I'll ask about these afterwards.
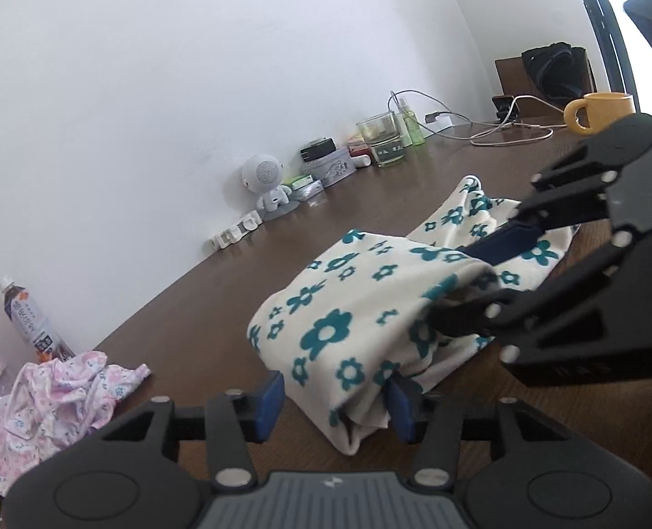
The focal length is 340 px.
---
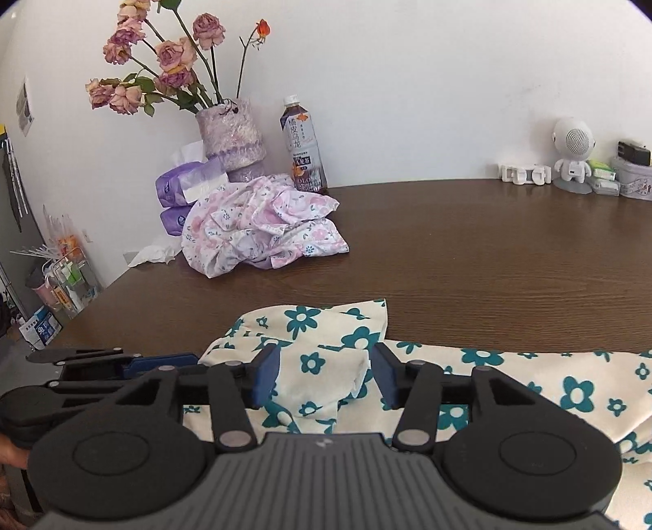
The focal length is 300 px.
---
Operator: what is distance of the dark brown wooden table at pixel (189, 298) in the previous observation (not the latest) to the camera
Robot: The distance from the camera to the dark brown wooden table at pixel (189, 298) in the previous observation (not the latest) is 0.487 metres.
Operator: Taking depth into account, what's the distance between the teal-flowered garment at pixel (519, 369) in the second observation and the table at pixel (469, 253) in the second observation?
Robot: The distance separating the teal-flowered garment at pixel (519, 369) in the second observation and the table at pixel (469, 253) in the second observation is roughly 0.180 metres.
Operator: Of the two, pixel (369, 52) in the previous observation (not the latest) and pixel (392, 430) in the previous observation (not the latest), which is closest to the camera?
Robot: When pixel (369, 52) in the previous observation (not the latest) and pixel (392, 430) in the previous observation (not the latest) are compared by distance to the camera, the closer is pixel (392, 430) in the previous observation (not the latest).
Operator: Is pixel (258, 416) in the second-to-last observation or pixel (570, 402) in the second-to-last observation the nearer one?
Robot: Comparing pixel (258, 416) in the second-to-last observation with pixel (570, 402) in the second-to-last observation, the nearer to the camera is pixel (258, 416) in the second-to-last observation.
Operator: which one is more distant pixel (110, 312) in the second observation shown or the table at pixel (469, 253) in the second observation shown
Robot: Comparing how far pixel (110, 312) in the second observation shown and the table at pixel (469, 253) in the second observation shown are from the camera, the farther is pixel (110, 312) in the second observation shown.
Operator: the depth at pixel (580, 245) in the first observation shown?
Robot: The estimated depth of pixel (580, 245) in the first observation shown from the camera is 0.217 metres.
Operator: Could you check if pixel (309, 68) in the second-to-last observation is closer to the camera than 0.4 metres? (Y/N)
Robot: N
